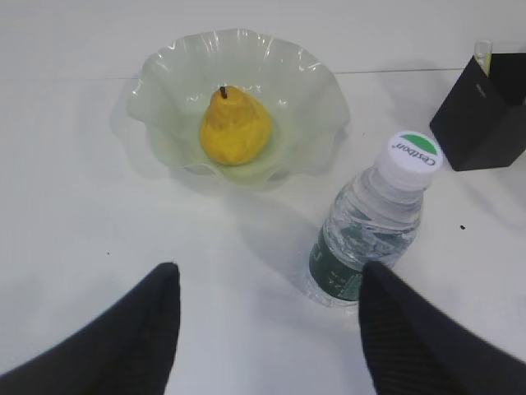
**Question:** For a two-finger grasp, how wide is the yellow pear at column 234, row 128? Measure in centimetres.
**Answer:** About 6.8 cm, judging by the image.

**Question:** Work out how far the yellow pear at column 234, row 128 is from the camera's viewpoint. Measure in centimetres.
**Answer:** 37.4 cm from the camera.

